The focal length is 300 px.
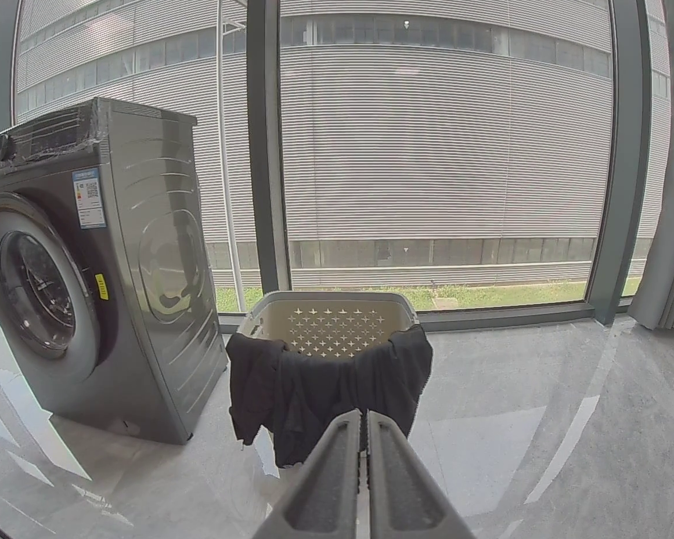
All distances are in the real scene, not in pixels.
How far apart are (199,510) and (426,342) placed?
62.1cm

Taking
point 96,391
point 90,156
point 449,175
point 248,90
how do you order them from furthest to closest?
point 449,175 → point 248,90 → point 96,391 → point 90,156

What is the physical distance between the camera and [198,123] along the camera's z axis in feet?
3.266

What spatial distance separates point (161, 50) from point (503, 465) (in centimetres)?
172.9

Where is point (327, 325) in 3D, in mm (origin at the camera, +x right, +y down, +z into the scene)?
(-25, 151, 808)

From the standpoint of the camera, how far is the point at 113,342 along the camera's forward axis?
566 millimetres

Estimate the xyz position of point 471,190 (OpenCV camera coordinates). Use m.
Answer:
(0.513, -0.302, 1.067)

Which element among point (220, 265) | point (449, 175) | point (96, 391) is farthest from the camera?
point (220, 265)

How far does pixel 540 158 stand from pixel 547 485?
3.669ft

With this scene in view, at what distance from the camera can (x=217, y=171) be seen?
1.067 meters

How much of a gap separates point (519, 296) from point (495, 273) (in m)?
0.188

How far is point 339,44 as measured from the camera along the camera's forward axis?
888 millimetres

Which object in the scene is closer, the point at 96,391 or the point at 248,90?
the point at 96,391

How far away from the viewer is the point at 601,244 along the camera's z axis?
109.0cm

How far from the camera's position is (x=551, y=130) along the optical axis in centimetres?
95.3

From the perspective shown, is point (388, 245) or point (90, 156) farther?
point (388, 245)

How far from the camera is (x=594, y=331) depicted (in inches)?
41.46

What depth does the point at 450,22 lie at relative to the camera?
2.722 ft

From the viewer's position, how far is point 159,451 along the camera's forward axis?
0.673 metres

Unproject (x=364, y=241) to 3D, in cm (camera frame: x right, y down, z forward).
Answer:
(10.7, -10.7, 115.8)

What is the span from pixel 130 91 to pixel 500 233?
1613 millimetres

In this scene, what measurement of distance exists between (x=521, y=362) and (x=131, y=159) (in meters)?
1.282

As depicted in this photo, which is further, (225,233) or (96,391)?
(225,233)
